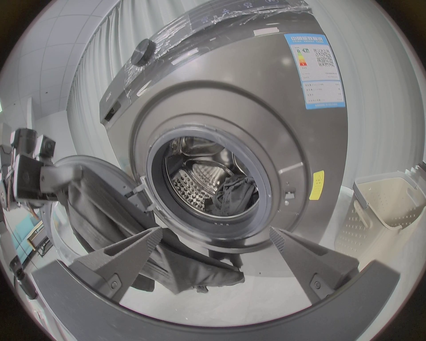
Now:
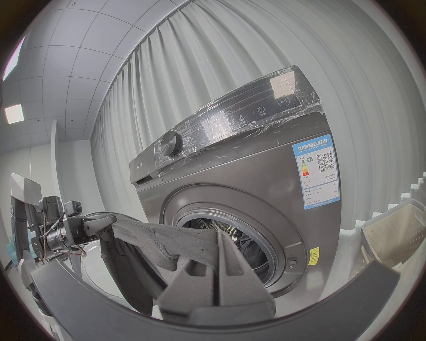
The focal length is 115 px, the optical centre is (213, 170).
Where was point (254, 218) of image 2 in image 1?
[241, 126]
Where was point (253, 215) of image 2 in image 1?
[239, 120]
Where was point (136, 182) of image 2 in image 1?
[105, 119]
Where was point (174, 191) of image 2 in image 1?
[143, 111]
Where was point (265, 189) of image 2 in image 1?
[254, 80]
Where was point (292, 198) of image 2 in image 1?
[289, 92]
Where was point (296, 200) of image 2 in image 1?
[295, 95]
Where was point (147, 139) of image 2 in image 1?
hidden
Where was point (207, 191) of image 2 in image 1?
[181, 98]
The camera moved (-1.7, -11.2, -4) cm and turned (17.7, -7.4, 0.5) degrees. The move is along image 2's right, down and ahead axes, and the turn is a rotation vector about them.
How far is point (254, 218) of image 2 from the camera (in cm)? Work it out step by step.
Match in image 1: (241, 126)
Lens distortion: too large to triangulate
Depth ≈ 21.3 cm
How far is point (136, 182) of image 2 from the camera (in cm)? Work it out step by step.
Match in image 1: (105, 119)
Lens distortion: too large to triangulate
Depth ≈ 38.6 cm
